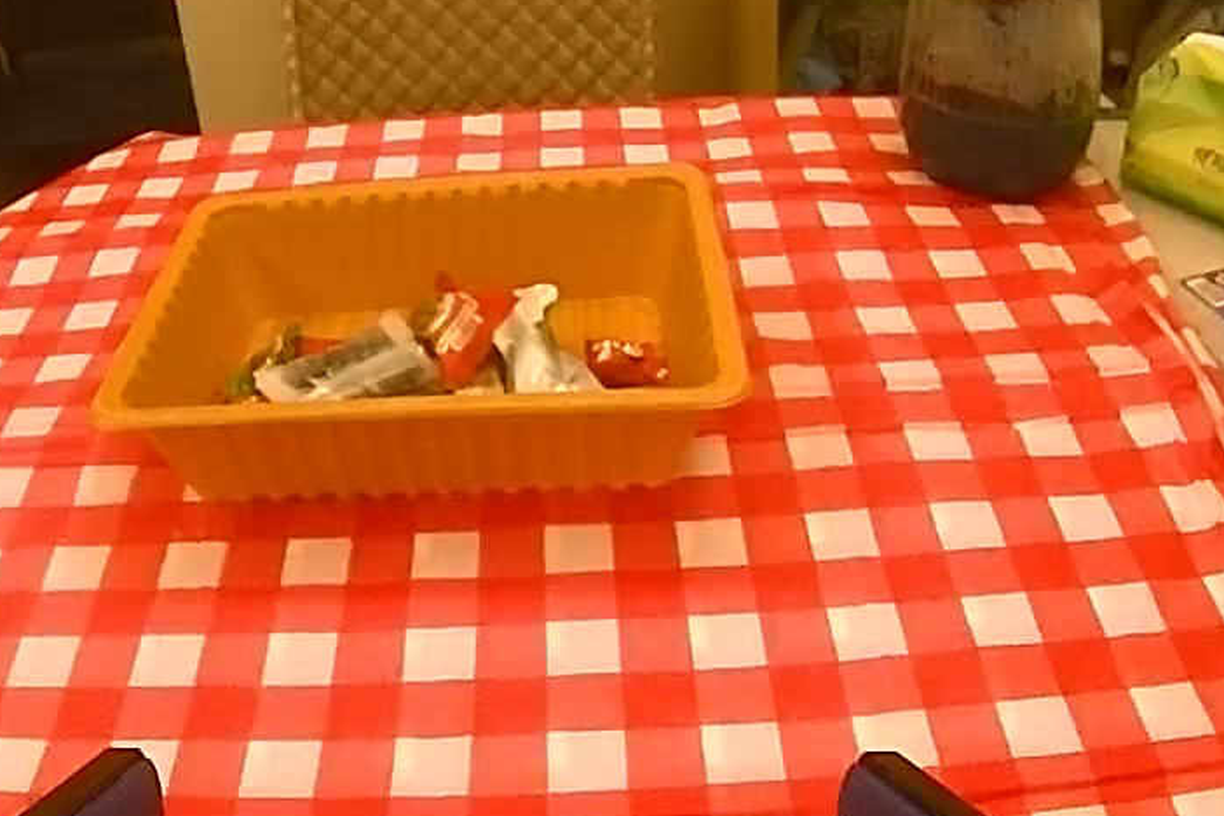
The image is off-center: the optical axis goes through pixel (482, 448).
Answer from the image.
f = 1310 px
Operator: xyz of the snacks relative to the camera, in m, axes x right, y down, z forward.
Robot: -0.027, -0.053, 0.609
